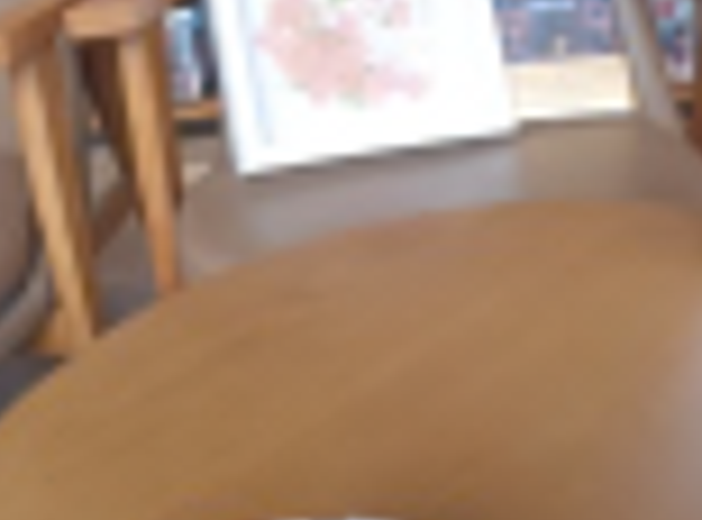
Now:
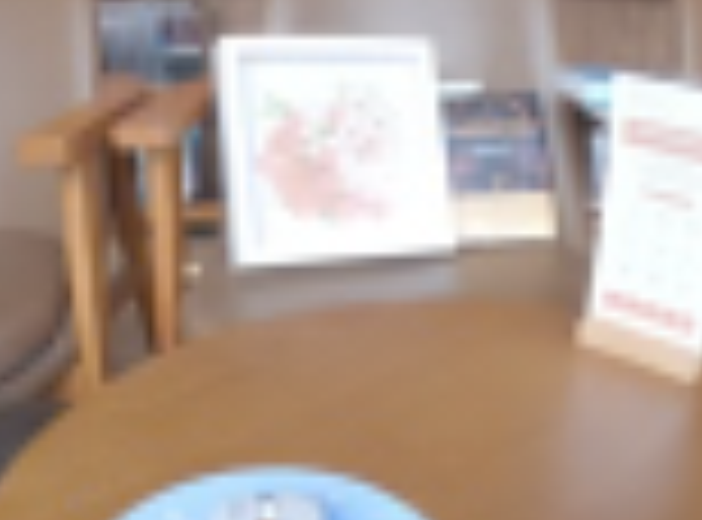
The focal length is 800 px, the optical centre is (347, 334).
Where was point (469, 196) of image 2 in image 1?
[526, 62]
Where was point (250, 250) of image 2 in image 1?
[257, 150]
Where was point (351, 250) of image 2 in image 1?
[384, 139]
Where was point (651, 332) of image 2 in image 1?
out of view
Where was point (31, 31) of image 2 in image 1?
out of view
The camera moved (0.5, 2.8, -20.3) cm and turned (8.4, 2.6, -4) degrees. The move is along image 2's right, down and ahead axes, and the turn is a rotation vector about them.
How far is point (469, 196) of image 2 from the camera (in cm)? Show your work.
Match in image 1: (526, 62)
Lens distortion: too large to triangulate
Depth by eye ≈ 104.8 cm
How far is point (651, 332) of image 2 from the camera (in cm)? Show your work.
Match in image 1: out of view, so can't triangulate
Depth by eye ≈ 59.6 cm
